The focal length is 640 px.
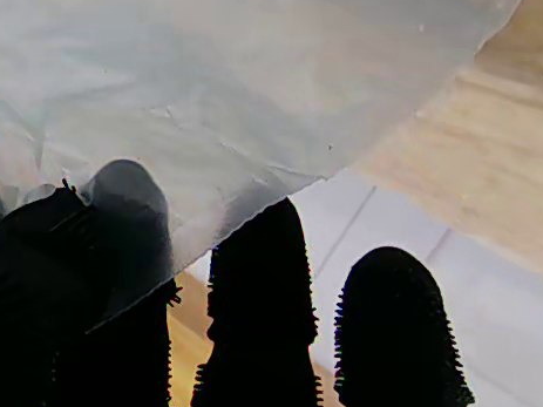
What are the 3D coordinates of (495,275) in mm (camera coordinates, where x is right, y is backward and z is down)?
(126, -435, 43)

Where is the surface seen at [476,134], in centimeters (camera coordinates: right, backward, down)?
(7.1, -26.8, -2.5)

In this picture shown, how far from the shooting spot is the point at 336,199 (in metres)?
0.463

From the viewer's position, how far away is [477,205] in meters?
0.354

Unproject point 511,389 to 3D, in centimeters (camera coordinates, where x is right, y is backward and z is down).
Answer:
(13.0, -41.9, 10.7)

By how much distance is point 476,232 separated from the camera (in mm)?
402

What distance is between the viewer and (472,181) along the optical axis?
0.323m

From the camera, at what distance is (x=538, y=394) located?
41.6cm

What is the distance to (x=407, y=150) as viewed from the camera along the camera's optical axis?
0.336 m

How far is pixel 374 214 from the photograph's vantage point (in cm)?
45.7

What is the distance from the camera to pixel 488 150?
0.911ft

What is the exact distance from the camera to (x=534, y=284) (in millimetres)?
430
